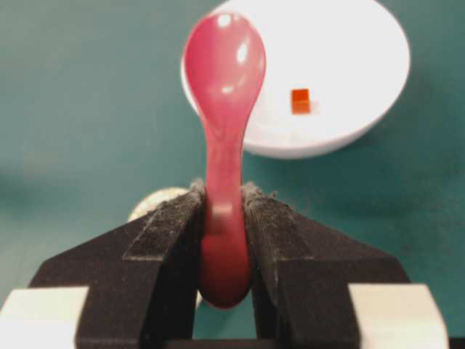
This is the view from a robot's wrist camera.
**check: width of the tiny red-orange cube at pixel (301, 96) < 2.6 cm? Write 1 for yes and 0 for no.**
1

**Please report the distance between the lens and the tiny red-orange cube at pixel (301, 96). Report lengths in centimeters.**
37.1 cm.

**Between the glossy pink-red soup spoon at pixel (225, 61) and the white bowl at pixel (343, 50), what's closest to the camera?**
The glossy pink-red soup spoon.

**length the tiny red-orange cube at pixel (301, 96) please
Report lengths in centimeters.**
2.0 cm.

